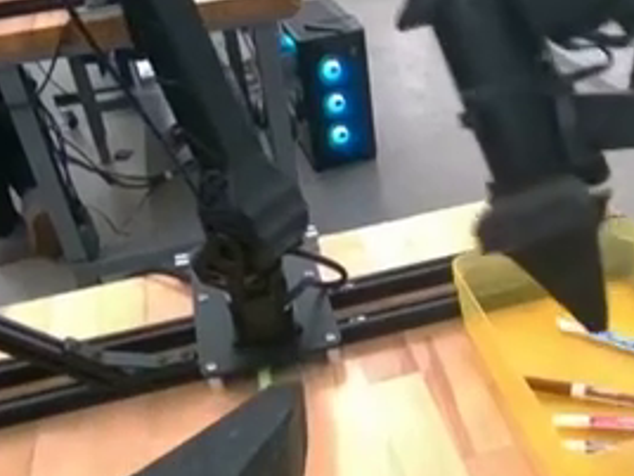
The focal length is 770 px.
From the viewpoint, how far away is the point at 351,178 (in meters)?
2.758

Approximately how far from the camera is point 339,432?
0.612 metres

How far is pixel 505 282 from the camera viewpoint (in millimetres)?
704

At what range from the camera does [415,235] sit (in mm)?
839

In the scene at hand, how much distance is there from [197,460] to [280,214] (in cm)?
54.9

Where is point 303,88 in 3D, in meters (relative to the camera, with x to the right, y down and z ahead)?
(-0.035, -0.502, 2.676)

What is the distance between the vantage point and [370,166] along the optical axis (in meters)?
2.812

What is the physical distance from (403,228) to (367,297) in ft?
0.470

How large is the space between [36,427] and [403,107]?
8.881ft

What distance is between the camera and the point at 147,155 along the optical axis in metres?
2.675

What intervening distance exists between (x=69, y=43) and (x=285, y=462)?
173.8 centimetres

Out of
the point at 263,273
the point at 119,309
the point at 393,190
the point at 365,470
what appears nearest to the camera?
the point at 365,470

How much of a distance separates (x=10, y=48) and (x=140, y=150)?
1.065m

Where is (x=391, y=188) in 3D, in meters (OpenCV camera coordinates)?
(0.265, -0.170, 2.677)

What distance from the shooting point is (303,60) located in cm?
262.1

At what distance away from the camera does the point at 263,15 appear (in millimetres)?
1650

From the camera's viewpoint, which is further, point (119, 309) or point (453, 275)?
point (119, 309)

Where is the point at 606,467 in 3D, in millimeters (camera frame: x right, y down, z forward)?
(198, 157, 496)

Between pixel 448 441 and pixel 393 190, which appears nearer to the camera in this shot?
pixel 448 441

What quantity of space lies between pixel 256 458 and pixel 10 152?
7.307ft

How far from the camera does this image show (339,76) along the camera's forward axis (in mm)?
2673

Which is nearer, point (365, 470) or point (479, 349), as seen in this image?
point (365, 470)

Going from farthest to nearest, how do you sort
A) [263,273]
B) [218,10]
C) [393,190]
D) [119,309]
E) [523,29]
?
[393,190]
[218,10]
[119,309]
[263,273]
[523,29]
